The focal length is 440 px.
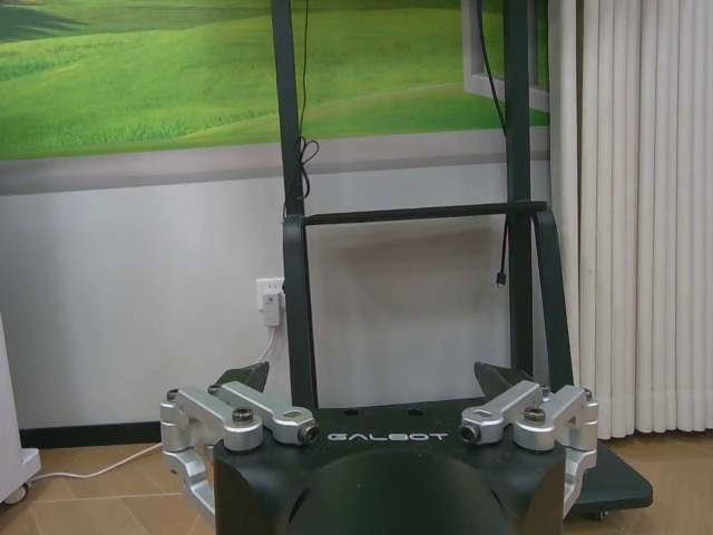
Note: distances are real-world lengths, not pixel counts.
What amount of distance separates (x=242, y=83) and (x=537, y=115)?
2.460ft

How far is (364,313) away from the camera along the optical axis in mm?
1163

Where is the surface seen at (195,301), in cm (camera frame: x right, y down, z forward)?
(-41.3, 8.1, 115.5)

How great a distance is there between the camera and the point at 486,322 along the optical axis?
1170mm

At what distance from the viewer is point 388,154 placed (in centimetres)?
111.3

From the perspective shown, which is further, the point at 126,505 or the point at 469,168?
the point at 469,168

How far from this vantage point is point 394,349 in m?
1.18

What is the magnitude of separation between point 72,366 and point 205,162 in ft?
2.17

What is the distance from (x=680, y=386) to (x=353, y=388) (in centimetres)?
79.3

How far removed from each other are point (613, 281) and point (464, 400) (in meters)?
0.47

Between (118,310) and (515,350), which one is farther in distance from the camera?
(118,310)

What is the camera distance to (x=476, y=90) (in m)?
1.09

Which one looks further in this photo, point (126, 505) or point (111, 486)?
point (111, 486)

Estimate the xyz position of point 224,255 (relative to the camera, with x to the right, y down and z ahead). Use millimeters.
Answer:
(-331, -40, 1141)

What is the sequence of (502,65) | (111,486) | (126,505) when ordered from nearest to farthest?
(126,505), (111,486), (502,65)

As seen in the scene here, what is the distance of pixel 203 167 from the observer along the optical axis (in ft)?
3.65

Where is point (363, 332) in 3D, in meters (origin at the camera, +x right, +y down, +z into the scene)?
(0.034, 0.165, 1.169)

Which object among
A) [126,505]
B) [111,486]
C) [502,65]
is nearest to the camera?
[126,505]

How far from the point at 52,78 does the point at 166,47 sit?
0.971 feet

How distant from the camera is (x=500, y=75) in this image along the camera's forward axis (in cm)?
109.1

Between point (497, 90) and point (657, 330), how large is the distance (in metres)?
0.70

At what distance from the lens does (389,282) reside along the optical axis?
115.3 cm

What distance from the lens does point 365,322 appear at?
1166mm
